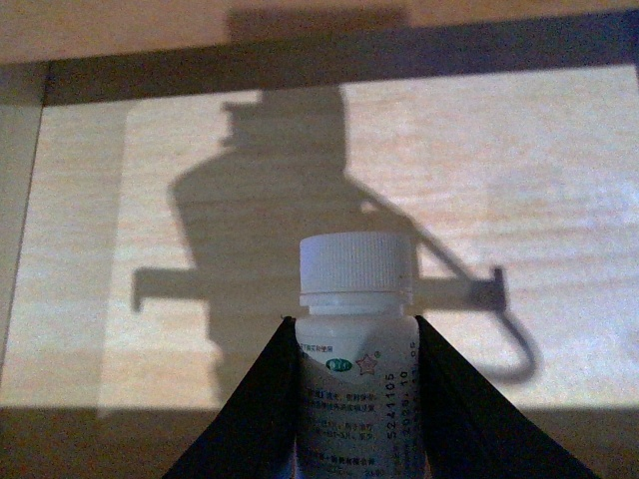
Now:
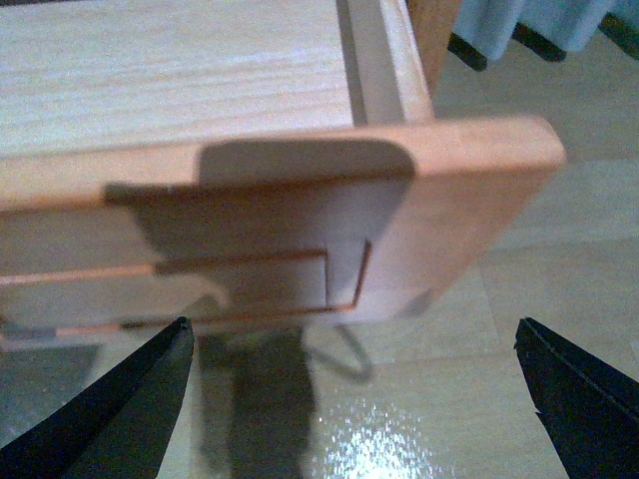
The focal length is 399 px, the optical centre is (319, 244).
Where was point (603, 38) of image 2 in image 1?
out of view
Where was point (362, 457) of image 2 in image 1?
out of view
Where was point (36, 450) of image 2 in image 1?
on the gripper
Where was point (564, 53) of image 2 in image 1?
out of view
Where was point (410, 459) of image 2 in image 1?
out of view
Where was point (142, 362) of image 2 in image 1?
on the gripper
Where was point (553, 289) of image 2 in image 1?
out of view
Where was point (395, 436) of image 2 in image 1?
out of view
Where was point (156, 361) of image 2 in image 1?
on the gripper
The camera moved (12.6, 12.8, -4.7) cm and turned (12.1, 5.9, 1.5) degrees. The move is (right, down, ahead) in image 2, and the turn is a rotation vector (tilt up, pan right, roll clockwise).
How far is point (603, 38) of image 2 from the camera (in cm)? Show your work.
Same point in image 1: out of view, so can't triangulate
Estimated depth ~ 67.2 cm
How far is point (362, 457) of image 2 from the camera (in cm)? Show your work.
Same point in image 1: out of view, so can't triangulate
Estimated depth ~ 42.7 cm
